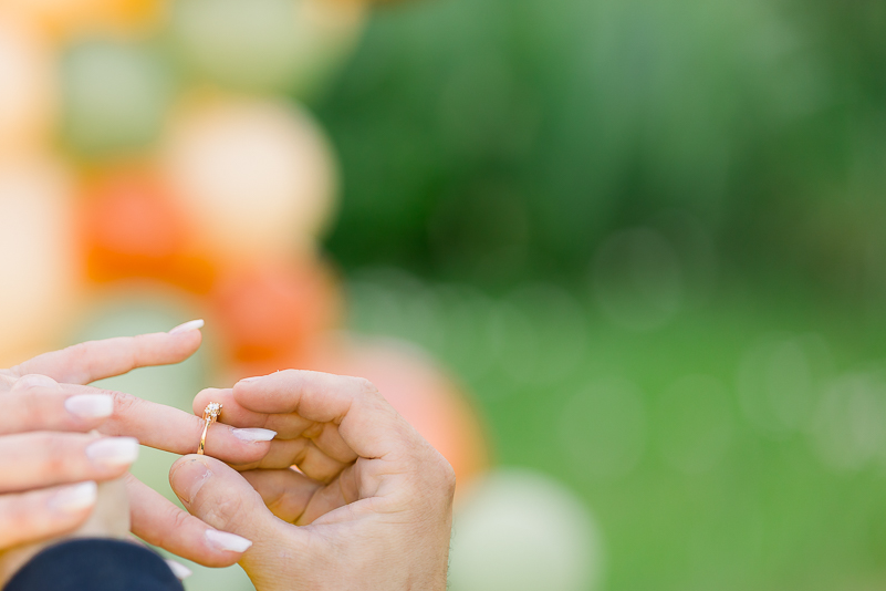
Query: Does the green balloon near (112, 97) fit in 0.1 m of space side to side?
Result: no
